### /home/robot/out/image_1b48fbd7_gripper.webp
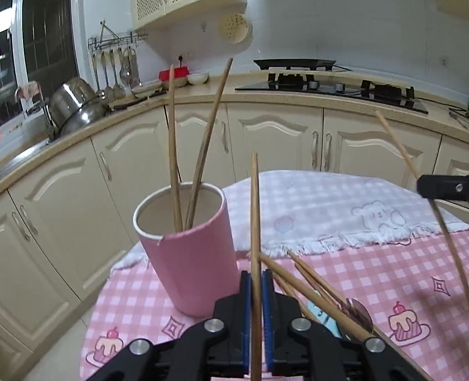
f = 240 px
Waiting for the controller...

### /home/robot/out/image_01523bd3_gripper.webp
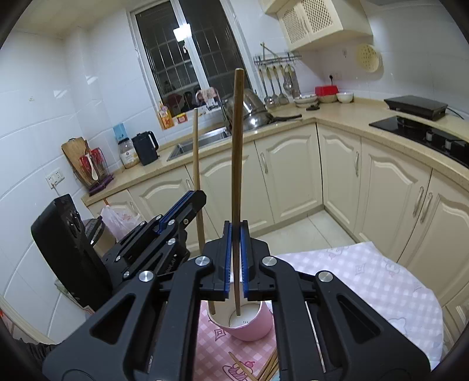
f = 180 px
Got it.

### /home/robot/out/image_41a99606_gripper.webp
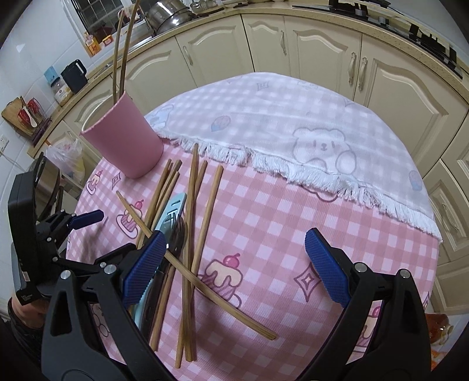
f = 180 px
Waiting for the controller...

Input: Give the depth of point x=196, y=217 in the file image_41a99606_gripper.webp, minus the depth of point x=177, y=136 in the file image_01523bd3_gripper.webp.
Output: -51.9 in.
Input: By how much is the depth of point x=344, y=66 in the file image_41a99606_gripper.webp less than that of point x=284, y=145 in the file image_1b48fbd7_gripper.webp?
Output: 16.0 in.
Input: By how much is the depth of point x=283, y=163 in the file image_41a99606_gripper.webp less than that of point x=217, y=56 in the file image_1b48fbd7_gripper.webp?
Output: 50.6 in.
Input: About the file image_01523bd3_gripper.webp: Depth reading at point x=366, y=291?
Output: 8.5 in.
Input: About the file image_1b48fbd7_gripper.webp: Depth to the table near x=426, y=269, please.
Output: 8.2 in.
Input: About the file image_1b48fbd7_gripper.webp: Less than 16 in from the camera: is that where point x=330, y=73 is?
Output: No.
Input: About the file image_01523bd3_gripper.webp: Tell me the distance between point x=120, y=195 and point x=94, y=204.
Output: 10.9 in.
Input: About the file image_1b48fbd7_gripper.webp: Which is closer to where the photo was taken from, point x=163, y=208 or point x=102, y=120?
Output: Point x=163, y=208.
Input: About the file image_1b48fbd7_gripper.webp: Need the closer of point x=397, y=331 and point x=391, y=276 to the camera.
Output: Point x=397, y=331.
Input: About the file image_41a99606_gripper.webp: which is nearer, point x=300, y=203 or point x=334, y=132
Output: Point x=300, y=203.
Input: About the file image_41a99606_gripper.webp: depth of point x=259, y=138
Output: 8.6 in.
